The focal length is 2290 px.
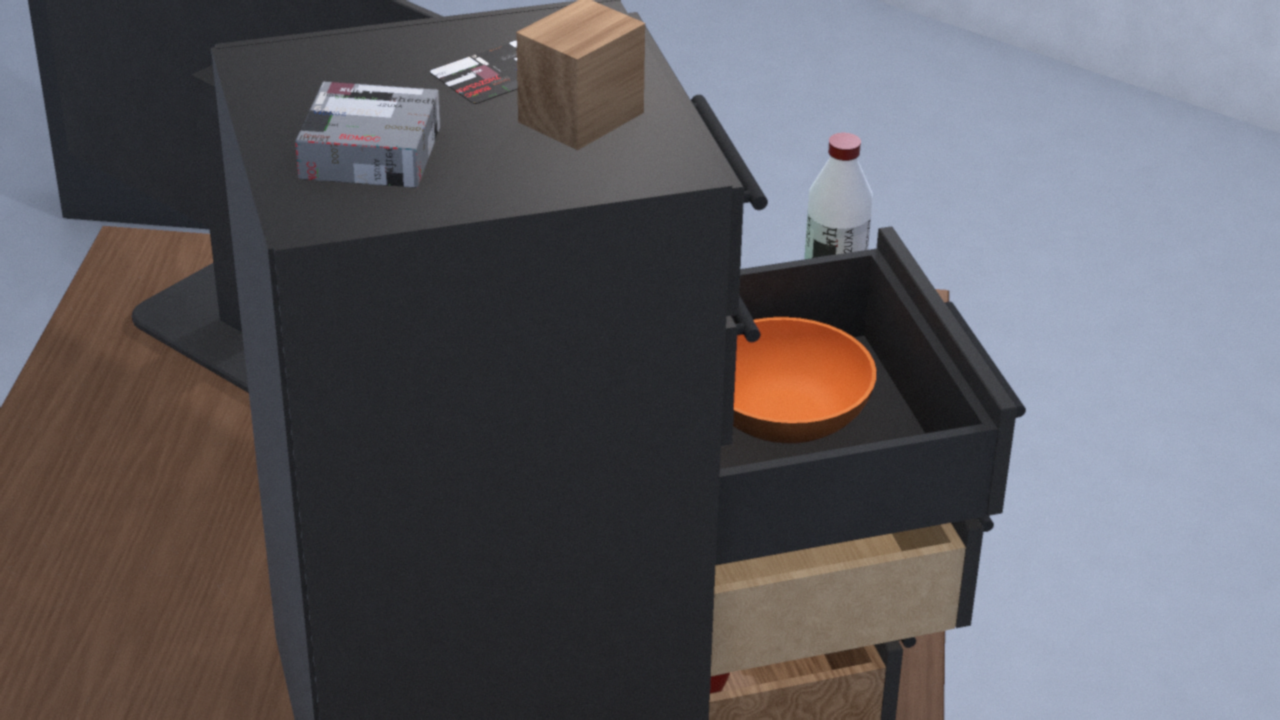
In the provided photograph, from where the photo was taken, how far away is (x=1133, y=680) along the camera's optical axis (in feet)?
10.15

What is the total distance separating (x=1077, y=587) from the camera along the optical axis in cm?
324.5

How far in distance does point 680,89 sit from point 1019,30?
10.164ft

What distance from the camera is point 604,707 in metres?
1.66

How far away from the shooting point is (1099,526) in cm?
335.3

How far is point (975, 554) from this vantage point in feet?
5.53

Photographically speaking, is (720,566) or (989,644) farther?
(989,644)

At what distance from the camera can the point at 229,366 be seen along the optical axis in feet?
7.08

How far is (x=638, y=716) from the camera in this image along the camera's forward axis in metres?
1.67

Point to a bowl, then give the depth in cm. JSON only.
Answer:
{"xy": [799, 381], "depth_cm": 178.2}

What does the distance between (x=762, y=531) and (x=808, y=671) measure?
0.26m

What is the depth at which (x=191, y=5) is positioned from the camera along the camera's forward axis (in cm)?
205.7

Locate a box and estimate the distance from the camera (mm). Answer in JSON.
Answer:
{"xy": [368, 134], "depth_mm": 1409}

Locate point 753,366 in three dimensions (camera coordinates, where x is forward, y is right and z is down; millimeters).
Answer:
(1783, 88, 5)

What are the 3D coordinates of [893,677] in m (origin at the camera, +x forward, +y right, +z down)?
(1.738, 0.192, 0.241)

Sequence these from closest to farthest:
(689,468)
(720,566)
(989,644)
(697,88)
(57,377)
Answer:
(689,468) → (720,566) → (57,377) → (989,644) → (697,88)

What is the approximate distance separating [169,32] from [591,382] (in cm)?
80.3

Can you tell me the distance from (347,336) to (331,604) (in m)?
0.22

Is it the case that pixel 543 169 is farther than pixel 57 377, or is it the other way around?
pixel 57 377
